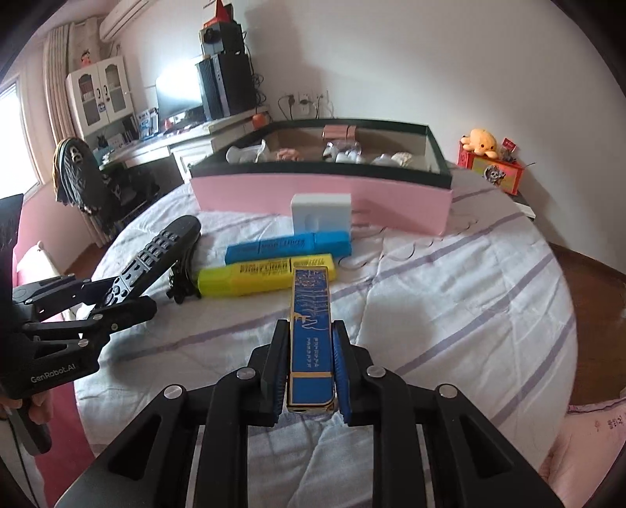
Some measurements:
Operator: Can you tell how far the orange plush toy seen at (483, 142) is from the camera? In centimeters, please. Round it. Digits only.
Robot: 76
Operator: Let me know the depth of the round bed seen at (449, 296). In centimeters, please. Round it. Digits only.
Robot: 14
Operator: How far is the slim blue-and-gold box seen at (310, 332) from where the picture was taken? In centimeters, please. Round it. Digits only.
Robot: 10
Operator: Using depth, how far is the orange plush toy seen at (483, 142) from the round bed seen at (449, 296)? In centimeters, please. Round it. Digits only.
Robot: 109
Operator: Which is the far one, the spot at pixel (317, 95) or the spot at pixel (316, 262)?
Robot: spot at pixel (317, 95)
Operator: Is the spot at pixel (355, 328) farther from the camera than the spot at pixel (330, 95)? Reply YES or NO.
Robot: NO
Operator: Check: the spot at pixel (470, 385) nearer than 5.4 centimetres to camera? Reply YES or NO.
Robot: NO
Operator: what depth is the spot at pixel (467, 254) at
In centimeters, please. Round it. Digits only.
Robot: 17
